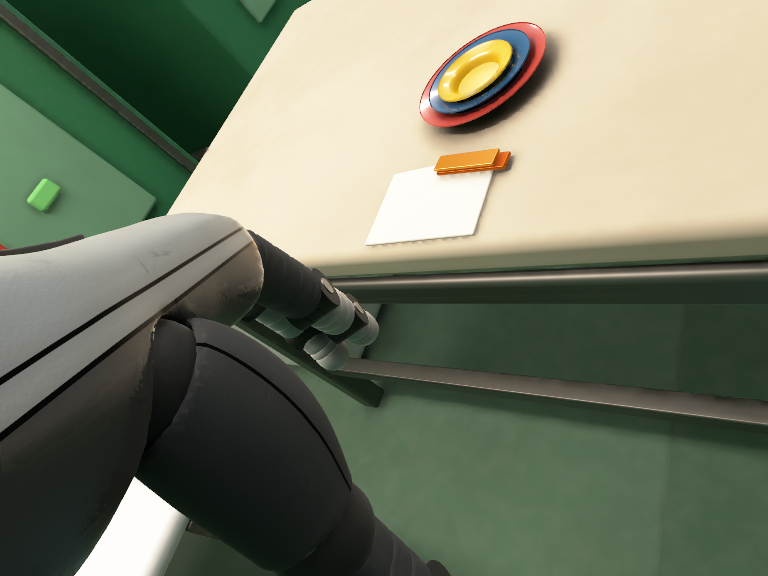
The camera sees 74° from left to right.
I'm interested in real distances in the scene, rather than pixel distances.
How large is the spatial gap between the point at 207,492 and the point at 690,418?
2.833 feet

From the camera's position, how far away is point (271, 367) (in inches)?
3.51

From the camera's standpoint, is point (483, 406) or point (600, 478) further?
point (483, 406)

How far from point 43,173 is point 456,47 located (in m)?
1.50

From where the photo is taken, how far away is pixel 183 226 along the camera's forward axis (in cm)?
10.9

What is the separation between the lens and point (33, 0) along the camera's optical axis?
8.157ft

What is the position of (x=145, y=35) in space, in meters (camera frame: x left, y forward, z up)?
(1.134, 2.433, 1.201)

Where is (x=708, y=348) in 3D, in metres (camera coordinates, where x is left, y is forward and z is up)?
(-0.659, 1.039, -0.123)

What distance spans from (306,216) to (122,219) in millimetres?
1362

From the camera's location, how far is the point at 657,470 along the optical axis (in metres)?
0.98

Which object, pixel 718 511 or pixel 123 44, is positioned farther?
pixel 123 44

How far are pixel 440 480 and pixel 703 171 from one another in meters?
1.02

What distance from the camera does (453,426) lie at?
1.30 meters

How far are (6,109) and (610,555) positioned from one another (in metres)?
1.99

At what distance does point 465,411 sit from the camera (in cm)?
130.4

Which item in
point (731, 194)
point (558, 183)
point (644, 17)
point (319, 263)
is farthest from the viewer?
point (319, 263)

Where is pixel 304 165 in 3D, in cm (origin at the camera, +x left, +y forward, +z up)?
(12.9, 82.9, 19.8)

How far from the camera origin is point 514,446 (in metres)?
1.18

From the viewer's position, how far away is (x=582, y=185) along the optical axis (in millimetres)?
463

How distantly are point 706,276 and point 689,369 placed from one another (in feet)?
2.46

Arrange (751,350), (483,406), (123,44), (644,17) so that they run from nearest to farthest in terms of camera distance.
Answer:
(644,17)
(751,350)
(483,406)
(123,44)

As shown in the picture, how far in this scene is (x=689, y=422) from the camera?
788 mm

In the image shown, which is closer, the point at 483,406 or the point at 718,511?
the point at 718,511
